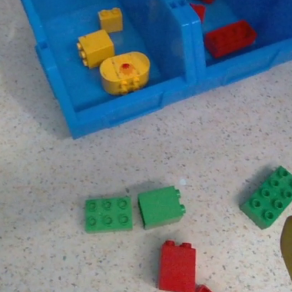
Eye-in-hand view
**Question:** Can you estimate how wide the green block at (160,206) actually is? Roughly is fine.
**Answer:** The green block at (160,206): about 4 cm.

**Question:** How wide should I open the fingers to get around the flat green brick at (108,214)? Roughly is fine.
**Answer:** About 3 cm.

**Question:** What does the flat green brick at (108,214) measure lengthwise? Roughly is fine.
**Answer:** That's around 5 cm.

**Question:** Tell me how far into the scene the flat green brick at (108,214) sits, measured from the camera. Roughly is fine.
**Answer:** Around 31 cm.

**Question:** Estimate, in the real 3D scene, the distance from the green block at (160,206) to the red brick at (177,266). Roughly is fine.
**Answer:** roughly 6 cm

